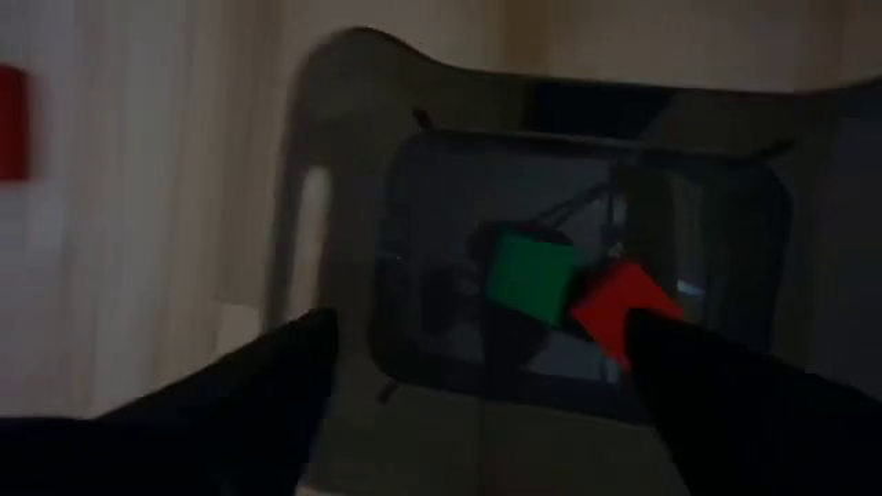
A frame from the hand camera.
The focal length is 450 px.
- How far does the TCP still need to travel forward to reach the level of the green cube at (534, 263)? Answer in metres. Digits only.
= 0.07
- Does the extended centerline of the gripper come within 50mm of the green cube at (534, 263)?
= yes
